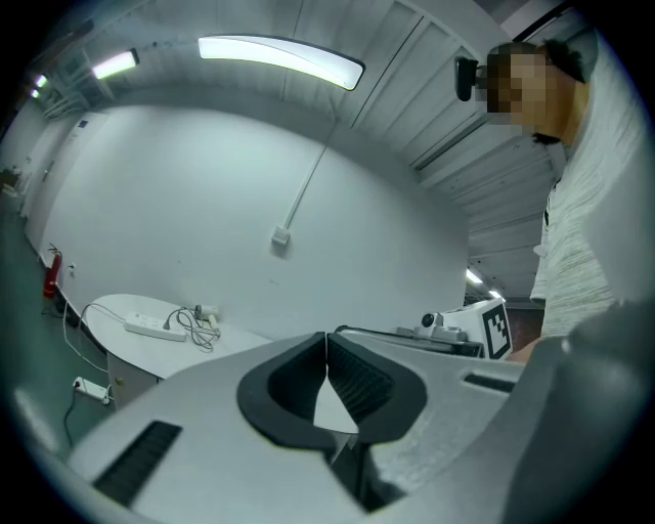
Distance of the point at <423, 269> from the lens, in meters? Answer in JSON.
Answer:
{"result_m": 1.230}
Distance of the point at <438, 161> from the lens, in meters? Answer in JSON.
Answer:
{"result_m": 1.140}
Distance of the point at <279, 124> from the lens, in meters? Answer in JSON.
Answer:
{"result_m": 0.978}
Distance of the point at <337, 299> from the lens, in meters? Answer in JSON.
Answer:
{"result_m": 0.959}
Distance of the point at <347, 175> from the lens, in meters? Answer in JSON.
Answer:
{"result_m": 1.094}
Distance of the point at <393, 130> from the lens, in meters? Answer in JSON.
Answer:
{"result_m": 1.087}
